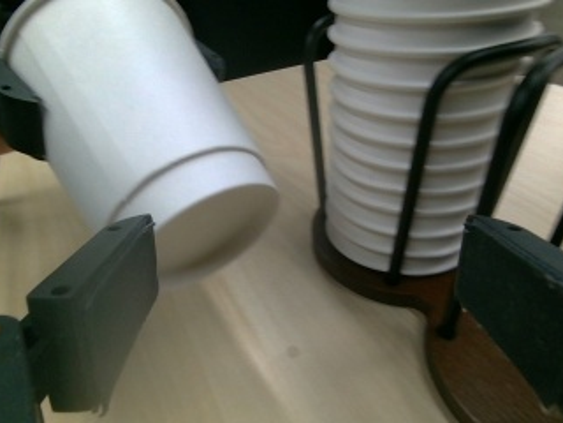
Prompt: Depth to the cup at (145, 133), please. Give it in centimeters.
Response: 11.7 cm

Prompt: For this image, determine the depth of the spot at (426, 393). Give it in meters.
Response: 0.169 m

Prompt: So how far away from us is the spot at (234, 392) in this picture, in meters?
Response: 0.173 m

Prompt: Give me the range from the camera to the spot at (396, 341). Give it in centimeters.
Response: 19.0 cm

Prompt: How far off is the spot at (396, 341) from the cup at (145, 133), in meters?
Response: 0.152 m

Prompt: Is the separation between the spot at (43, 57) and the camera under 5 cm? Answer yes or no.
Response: no

